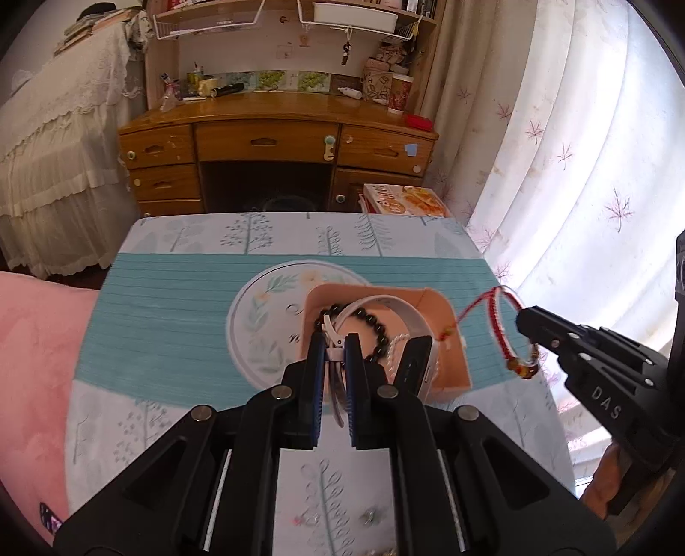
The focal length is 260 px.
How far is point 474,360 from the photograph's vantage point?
0.980ft

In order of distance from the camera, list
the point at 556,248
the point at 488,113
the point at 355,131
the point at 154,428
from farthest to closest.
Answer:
the point at 355,131 > the point at 488,113 > the point at 556,248 > the point at 154,428

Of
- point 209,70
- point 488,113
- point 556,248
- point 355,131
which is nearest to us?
point 556,248

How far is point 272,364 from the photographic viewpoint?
0.271 m

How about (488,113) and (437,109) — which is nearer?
(488,113)

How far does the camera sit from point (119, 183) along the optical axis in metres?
0.778

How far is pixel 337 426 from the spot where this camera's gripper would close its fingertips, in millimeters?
161

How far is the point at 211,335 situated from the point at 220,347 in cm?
2.1

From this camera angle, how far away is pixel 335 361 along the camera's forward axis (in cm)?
11.2

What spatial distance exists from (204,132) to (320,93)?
2.127 ft

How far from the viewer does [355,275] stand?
14.87 inches

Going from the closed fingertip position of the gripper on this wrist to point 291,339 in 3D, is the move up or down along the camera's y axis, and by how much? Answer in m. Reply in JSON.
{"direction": "down", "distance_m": 0.047}

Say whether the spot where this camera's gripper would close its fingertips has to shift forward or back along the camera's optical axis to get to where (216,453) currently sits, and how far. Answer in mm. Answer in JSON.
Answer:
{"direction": "back", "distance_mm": 78}

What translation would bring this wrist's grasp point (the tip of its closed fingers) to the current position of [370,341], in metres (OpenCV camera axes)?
(0.041, 0.051, 0.171)

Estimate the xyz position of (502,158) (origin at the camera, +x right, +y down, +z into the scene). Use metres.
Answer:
(0.438, -0.289, 0.549)

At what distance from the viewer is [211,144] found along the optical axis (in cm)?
75.5

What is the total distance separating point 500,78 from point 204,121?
0.922 metres

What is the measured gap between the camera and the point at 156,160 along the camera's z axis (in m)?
0.745

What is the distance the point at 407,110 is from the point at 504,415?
3.729 ft

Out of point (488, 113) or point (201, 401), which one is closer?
point (201, 401)

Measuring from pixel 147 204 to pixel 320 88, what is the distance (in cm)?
97.0

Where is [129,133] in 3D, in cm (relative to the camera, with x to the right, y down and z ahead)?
(-74.9, -49.2, 63.6)

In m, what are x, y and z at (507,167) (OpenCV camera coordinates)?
(0.440, -0.262, 0.538)

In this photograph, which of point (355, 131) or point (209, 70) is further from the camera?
point (209, 70)

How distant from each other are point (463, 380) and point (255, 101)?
1.069 m

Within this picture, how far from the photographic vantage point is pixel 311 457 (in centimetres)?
20.7

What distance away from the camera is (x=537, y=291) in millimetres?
426
